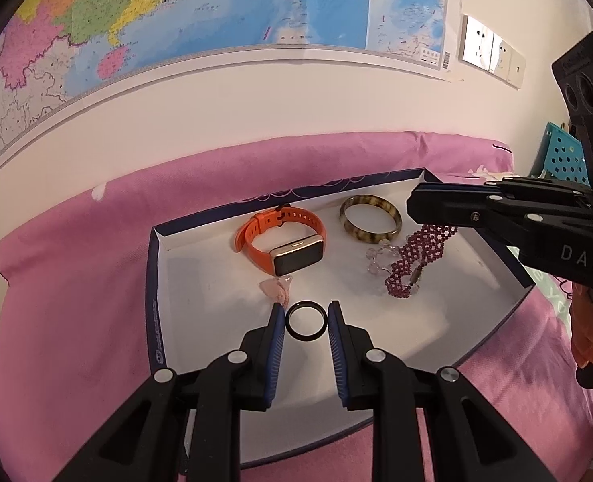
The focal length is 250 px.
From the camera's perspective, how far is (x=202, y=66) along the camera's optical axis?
18.8 cm

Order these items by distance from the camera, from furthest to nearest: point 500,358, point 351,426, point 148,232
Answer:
point 148,232, point 500,358, point 351,426

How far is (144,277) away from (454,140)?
48.4cm

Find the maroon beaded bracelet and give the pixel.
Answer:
[417, 255]

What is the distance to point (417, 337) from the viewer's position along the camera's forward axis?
0.502 ft

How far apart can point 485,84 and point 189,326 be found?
0.562 meters

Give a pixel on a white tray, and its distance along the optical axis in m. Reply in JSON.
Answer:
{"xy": [206, 285], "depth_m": 0.181}

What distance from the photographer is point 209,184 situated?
0.846 ft

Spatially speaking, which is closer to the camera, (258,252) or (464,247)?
(258,252)

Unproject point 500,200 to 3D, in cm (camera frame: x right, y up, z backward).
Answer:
(8.7, 1.8, -7.8)

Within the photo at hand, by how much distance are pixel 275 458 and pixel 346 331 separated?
7.4 cm

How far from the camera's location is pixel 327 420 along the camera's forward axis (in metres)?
0.117

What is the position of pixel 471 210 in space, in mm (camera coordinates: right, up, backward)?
(80, 15, -92)

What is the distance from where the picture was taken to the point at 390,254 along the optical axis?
0.196 meters

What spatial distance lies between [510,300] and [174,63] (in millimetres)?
403

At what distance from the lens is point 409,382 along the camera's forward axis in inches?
2.41

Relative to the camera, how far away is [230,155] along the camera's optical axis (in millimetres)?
255

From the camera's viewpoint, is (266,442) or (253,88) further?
(253,88)

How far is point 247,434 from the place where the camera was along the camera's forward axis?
110mm
